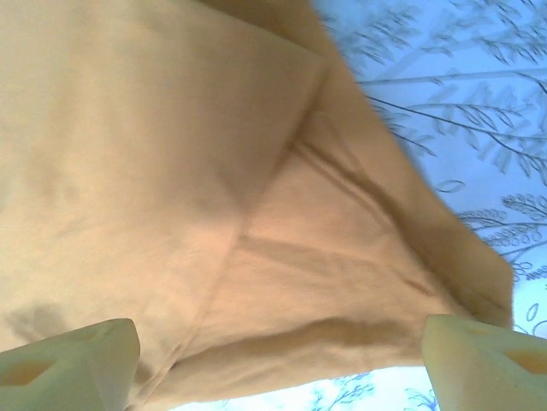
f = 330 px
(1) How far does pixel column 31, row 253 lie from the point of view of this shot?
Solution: 18.9 cm
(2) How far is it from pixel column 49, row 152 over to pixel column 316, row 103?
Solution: 14.2 cm
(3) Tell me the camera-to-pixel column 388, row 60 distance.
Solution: 11.6 cm
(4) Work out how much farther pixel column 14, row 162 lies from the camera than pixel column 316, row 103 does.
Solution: 5.5 cm
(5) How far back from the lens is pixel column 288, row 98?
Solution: 12.9 cm
